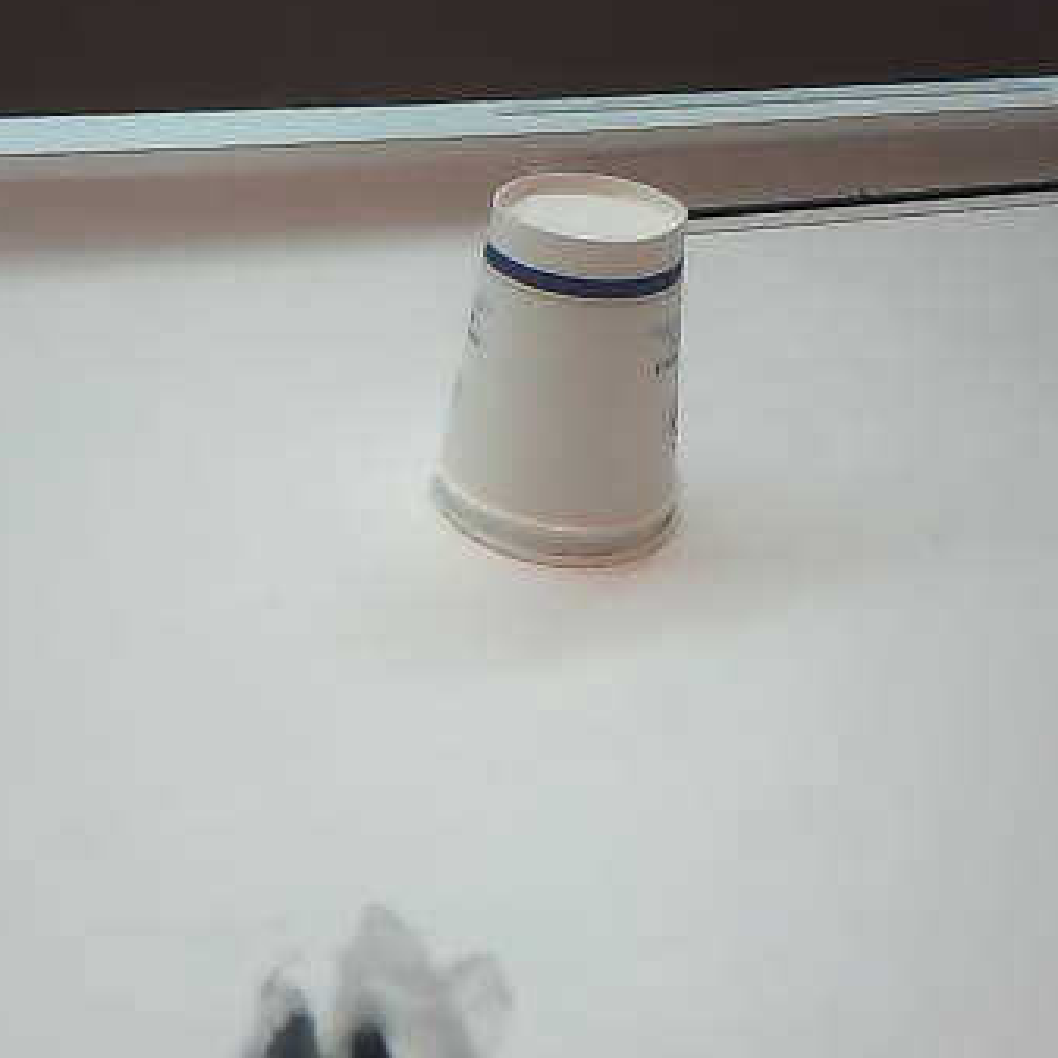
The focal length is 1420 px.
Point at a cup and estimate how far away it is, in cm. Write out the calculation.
Pixel: (566, 368)
Edges: (555, 563), (564, 174)
Size in pixels = √((564 - 555)² + (563 - 174)²) = 389 px
Physical size ≈ 11.1 cm
Depth = focal length × physical size / size in pixels = 1420 × 11.1 / 389 = 40.5 cm
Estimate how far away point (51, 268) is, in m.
0.56
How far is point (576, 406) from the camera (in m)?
0.39
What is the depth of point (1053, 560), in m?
0.43
